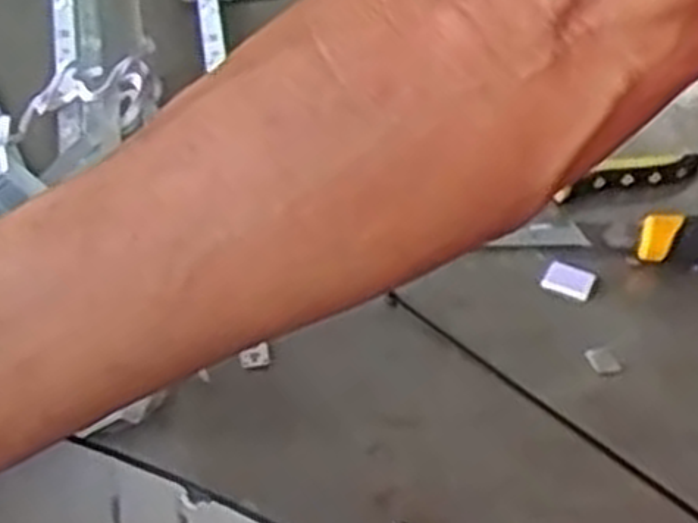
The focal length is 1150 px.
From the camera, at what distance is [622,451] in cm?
56.3

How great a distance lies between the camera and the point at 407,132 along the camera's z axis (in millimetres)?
298

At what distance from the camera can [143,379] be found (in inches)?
12.44

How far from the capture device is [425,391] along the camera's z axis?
572 millimetres

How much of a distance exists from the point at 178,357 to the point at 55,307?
3.7 cm

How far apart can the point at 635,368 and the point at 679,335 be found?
39 millimetres

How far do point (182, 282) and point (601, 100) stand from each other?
0.388ft

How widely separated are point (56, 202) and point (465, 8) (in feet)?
0.397

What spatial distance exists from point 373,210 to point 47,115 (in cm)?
44.0

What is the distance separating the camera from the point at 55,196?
311mm

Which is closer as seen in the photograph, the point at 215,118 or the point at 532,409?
the point at 215,118

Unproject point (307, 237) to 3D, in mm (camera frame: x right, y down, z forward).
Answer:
(-11, -6, 301)

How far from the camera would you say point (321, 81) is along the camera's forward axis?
0.301 meters

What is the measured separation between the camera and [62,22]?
795mm

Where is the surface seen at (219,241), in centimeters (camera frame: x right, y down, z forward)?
(-3.4, -0.5, 30.3)

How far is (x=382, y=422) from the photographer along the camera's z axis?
1.814 feet

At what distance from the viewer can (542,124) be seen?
30.2cm

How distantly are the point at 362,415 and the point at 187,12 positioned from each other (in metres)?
0.399

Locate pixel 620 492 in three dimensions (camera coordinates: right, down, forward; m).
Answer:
(0.120, 0.103, 0.536)
